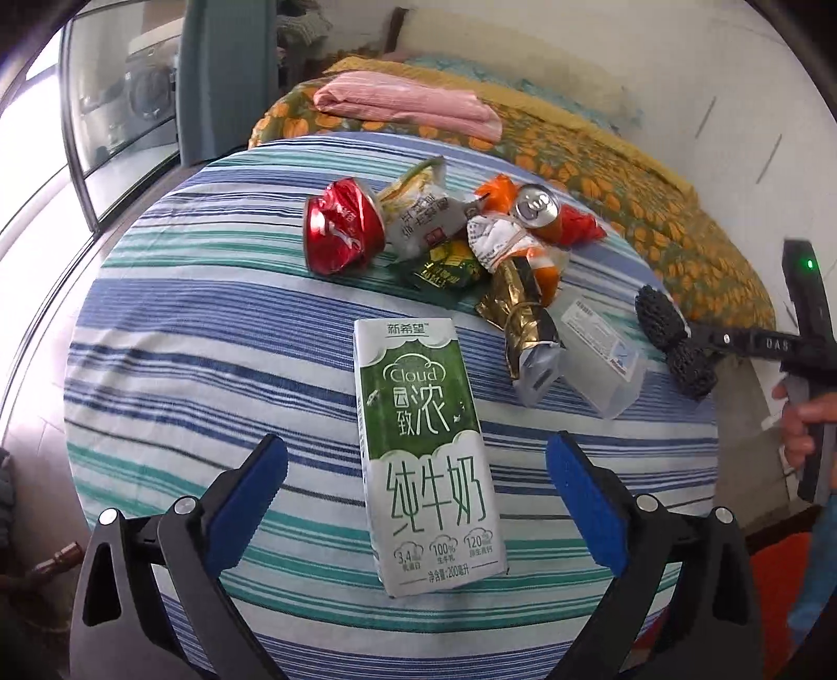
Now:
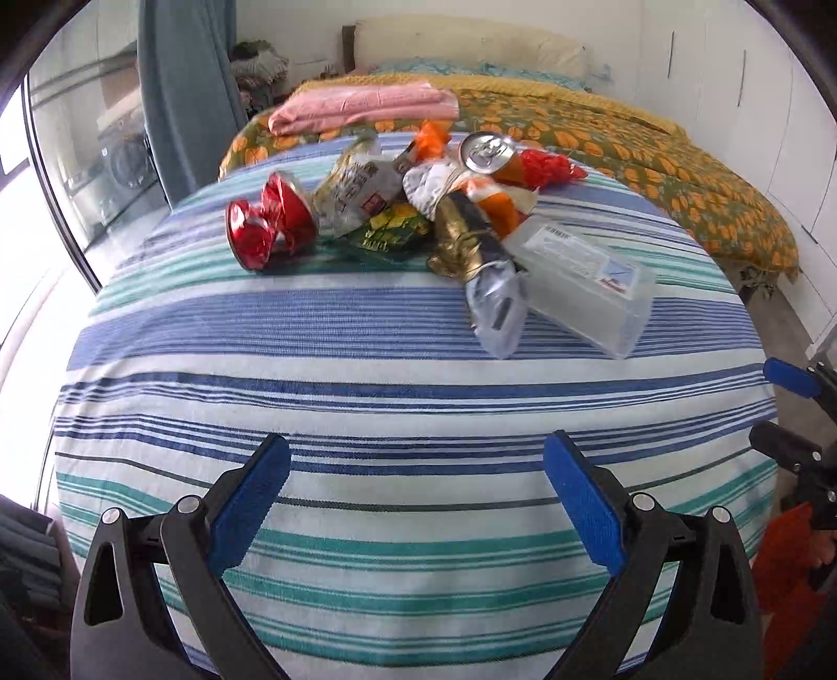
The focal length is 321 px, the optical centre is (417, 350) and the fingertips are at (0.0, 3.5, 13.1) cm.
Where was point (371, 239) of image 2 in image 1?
[430, 271]
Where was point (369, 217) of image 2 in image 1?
[429, 248]
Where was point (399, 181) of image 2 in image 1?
[464, 222]
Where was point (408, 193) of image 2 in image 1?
[471, 238]
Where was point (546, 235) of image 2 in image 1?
[577, 310]
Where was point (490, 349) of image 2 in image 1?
[522, 399]
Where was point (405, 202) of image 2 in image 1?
[464, 243]
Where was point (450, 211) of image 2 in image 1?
[514, 276]
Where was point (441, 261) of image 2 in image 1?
[489, 310]
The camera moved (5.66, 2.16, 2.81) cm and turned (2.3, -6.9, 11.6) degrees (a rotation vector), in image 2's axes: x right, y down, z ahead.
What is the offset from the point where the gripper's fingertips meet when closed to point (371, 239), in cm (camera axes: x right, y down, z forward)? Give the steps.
Same point in image 1: (430, 271)
Lens distortion: small
Without the rotation = (430, 271) rotated by (-2.3, 6.9, -11.6) degrees = (454, 279)
Shift in x = 454 − 371 = 83 px
Pixels from centre = 454 − 417 = 37 px
Depth = (focal length × move right − pixels from centre × move ahead) / shift = (321 × 5.66 − 37 × 2.81) / 83 = (1816.86 − 103.97) / 83 = 1712.89 / 83 = 20.6 cm
Right of the camera ≈ -3.1 cm
Down from the camera ≈ -7.5 cm
From the fingertips = (right, down, depth) − fingertips = (-3.1, -7.5, 20.6) − (0.0, 3.5, 13.1) = (-3.1, -11.0, 7.5) cm
Between the fingers? no
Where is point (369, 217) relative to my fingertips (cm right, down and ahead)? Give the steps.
Same point in image 1: (429, 248)
Lens distortion: small
Without the rotation = (429, 248) rotated by (-2.3, 6.9, -11.6) degrees = (448, 257)
Shift in x = 448 − 369 = 79 px
Pixels from centre = 448 − 417 = 31 px
Depth = (focal length × move right − pixels from centre × move ahead) / shift = (321 × 5.66 − 31 × 2.81) / 79 = (1816.86 − 87.11) / 79 = 1729.75 / 79 = 21.9 cm
Right of the camera ≈ -3.5 cm
Down from the camera ≈ -9.7 cm
From the fingertips = (right, down, depth) − fingertips = (-3.5, -9.7, 21.9) − (0.0, 3.5, 13.1) = (-3.5, -13.2, 8.8) cm
Between the fingers? no
